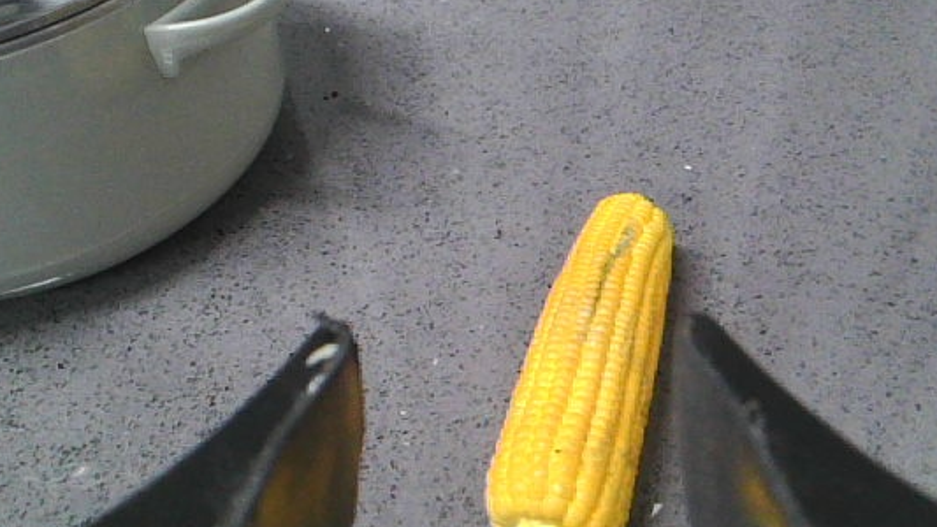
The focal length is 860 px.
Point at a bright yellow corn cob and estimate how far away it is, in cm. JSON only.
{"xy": [570, 441], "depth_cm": 28.0}
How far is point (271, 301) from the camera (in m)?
0.39
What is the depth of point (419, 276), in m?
0.40
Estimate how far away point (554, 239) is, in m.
0.41
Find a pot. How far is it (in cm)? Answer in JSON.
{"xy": [113, 65], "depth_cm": 33.0}
